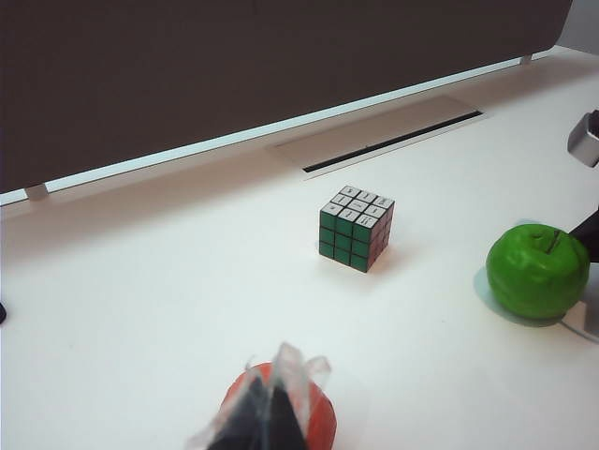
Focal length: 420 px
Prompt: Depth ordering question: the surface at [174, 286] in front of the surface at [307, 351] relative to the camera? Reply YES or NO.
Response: NO

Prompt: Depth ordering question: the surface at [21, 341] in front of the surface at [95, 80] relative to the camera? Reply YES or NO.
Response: YES

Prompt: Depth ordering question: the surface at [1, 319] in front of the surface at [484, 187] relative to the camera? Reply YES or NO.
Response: YES

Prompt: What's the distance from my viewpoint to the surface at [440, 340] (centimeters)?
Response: about 36.6 centimetres

